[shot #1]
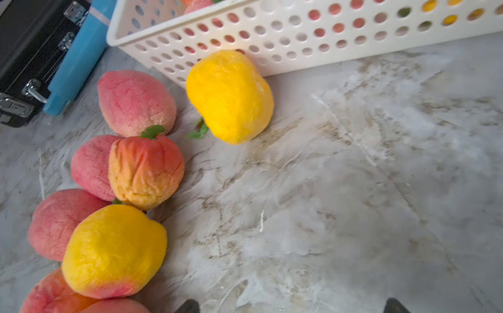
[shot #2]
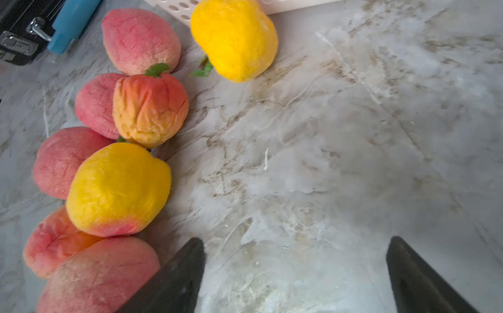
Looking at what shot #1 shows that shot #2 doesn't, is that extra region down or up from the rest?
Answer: up
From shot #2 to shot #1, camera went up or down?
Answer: up
